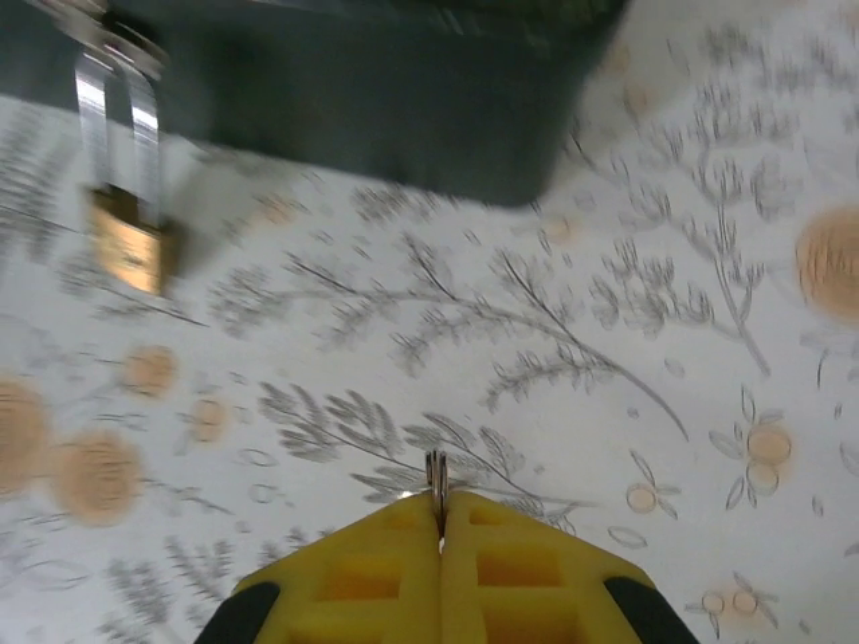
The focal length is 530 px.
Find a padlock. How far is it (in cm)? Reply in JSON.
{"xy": [136, 240], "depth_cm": 16.1}
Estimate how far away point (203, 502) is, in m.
0.167
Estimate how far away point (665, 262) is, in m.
0.171
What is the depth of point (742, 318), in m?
0.166
